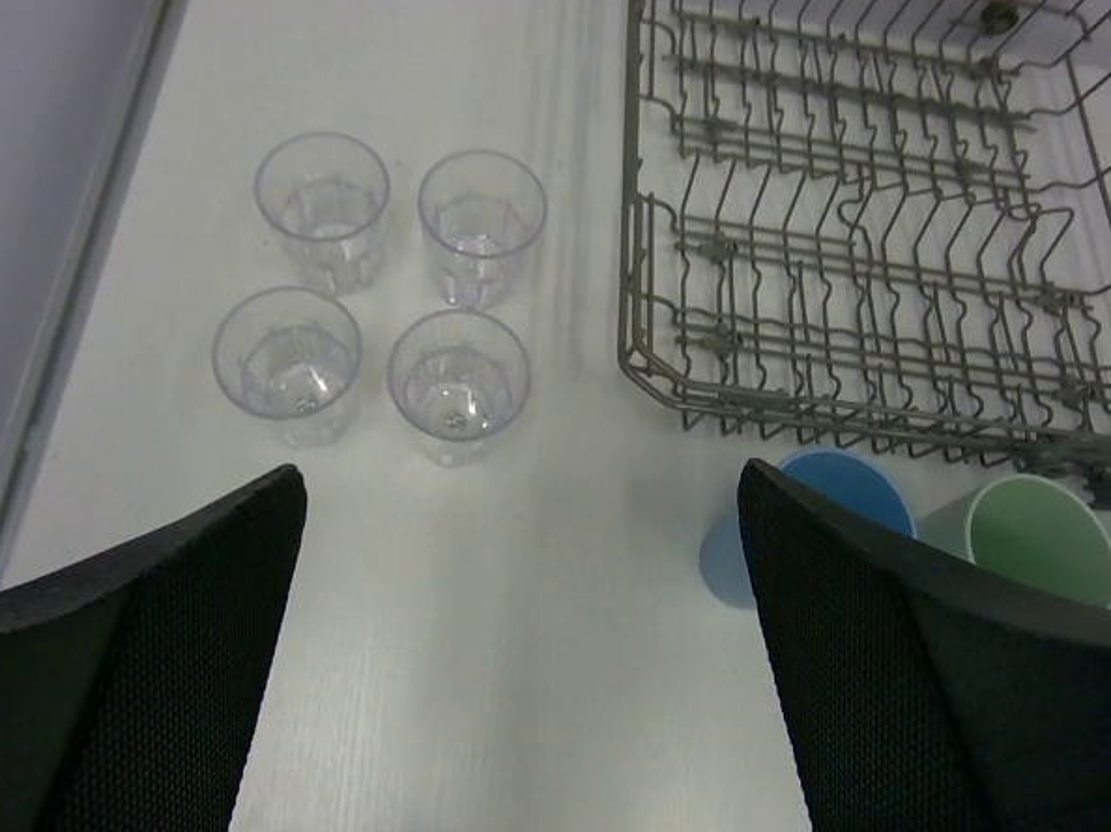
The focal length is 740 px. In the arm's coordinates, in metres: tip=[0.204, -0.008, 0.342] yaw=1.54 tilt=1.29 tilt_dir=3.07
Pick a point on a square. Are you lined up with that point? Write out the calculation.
Square: at (459, 380)
Going straight down, the gripper lands at: (455, 628)
Error right in the image ≈ -0.003 m
Error up in the image ≈ 0.166 m
Image right, in the arm's axes = (cos(yaw), sin(yaw)) = (cos(1.54), sin(1.54)) = (0.031, 1.000)
Image up, in the arm's axes = (-sin(yaw), cos(yaw)) = (-1.000, 0.031)
Move = error right × image right + error up × image up = -0.003 × (0.031, 1.000) + 0.166 × (-1.000, 0.031) = (-0.166, 0.002) m
New position = tip + move = (0.204, -0.008) + (-0.166, 0.002) = (0.038, -0.006) m
Distance to move = √((-0.166)² + 0.002²) = 0.166 m
Lined up (within 0.02 m)? 0.166 ≥ 0.02, so no
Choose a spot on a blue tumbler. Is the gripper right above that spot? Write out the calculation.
Blue tumbler: at (859, 487)
Going straight down, the gripper lands at: (455, 628)
Error right in the image ≈ 0.218 m
Error up in the image ≈ 0.067 m
Image right, in the arm's axes = (cos(yaw), sin(yaw)) = (cos(1.54), sin(1.54)) = (0.031, 1.000)
Image up, in the arm's axes = (-sin(yaw), cos(yaw)) = (-1.000, 0.031)
Move = error right × image right + error up × image up = 0.218 × (0.031, 1.000) + 0.067 × (-1.000, 0.031) = (-0.060, 0.220) m
New position = tip + move = (0.204, -0.008) + (-0.060, 0.220) = (0.144, 0.212) m
Distance to move = √((-0.060)² + 0.220²) = 0.228 m
Lined up (within 0.02 m)? 0.228 ≥ 0.02, so no
